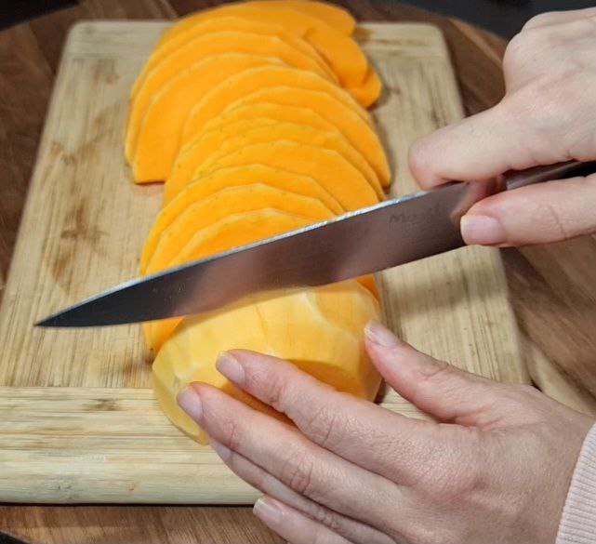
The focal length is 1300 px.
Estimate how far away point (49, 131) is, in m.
0.695
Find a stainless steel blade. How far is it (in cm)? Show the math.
Pixel: (283, 261)
Opposite edges: (41, 325), (461, 198)
Size in pixels = sqrt((461 - 41)**2 + (325 - 198)**2) = 439 px
Actual size ~ 17.9 cm
Depth = focal length * actual size / size in pixels = 1300 * 17.9 / 439 = 53.0 cm
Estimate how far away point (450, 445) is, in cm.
47.2
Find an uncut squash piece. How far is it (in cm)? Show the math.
Pixel: (273, 337)
Opposite edges: (152, 372), (377, 318)
Size in pixels = sqrt((377 - 152)**2 + (372 - 318)**2) = 231 px
Actual size ~ 9.6 cm
Depth = focal length * actual size / size in pixels = 1300 * 9.6 / 231 = 54.0 cm
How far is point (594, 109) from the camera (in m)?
0.512
